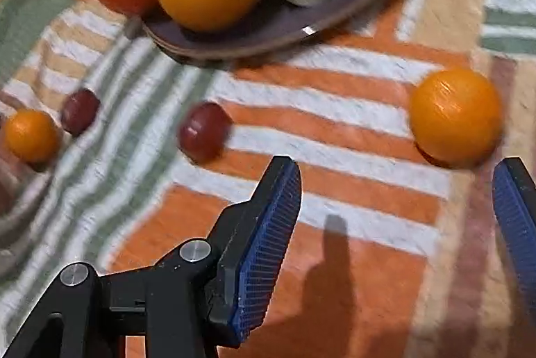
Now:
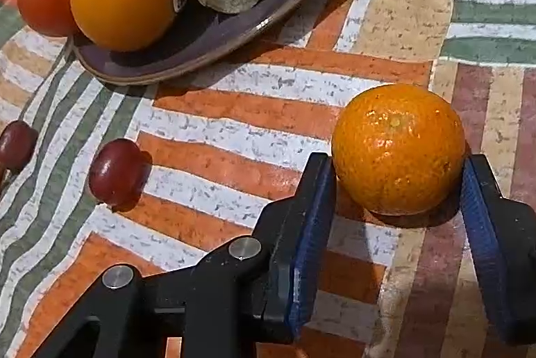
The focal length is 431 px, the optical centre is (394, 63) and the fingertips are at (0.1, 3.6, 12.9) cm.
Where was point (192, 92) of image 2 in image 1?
[269, 66]
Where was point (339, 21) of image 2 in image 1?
[397, 18]
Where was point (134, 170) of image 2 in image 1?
[221, 128]
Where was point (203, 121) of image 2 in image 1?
[283, 90]
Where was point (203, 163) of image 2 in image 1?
[287, 122]
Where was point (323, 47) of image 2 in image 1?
[385, 36]
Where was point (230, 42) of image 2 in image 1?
[308, 28]
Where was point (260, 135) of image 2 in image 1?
[338, 101]
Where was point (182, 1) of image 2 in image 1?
out of view
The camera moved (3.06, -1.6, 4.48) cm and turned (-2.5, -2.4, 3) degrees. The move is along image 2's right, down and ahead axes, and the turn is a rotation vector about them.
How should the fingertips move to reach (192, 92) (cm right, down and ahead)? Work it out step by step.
Match in image 1: (269, 66)
Lens distortion: too large to triangulate
Estimated depth ~ 16.1 cm
Right of the camera ~ -8.2 cm
Down from the camera ~ 1.1 cm
From the fingertips = (right, down, depth) - fingertips = (-8.2, 1.1, 16.1) - (0.1, 3.6, 12.9) = (-8.3, -2.5, 3.2) cm
Between the fingers? no
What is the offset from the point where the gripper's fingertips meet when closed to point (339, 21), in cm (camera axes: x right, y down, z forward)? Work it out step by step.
Match in image 1: (397, 18)
Lens distortion: small
With the camera's turn undone = (397, 18) rotated by (2.5, 2.4, -3) degrees = (412, -2)
Shift in x = 412 - 339 = 73 px
Pixels from centre = 412 - 394 = 18 px
Depth = (focal length * move right - pixels from centre * move ahead) / shift = (431 * 3.06 - 18 * 4.48) / 73 = (1318.86 - 80.64) / 73 = 1238.22 / 73 = 17.0 cm
Right of the camera = (x - centre x) * depth / focal length = (339 - 394) * 17.0 / 431 = -2.2 cm
Down from the camera = (y - centre y) * depth / focal length = (21 - 63) * 17.0 / 431 = -1.7 cm
From the fingertips = (right, down, depth) - fingertips = (-2.2, -1.7, 17.0) - (0.1, 3.6, 12.9) = (-2.3, -5.3, 4.1) cm
Between the fingers? no
